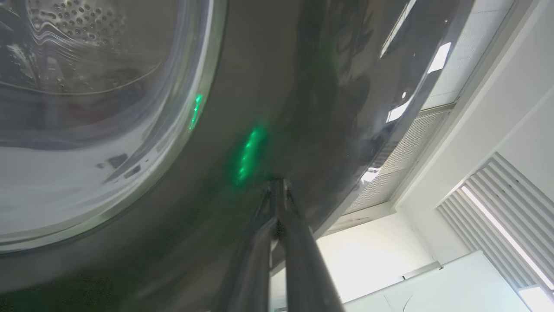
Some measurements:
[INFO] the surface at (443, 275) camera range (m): 1.131
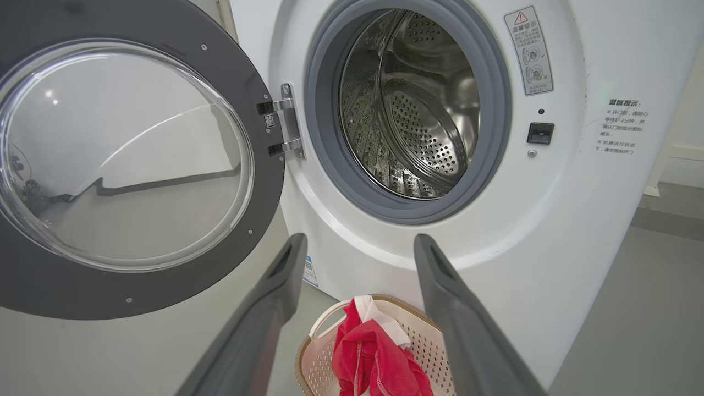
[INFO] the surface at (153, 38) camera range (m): 0.342
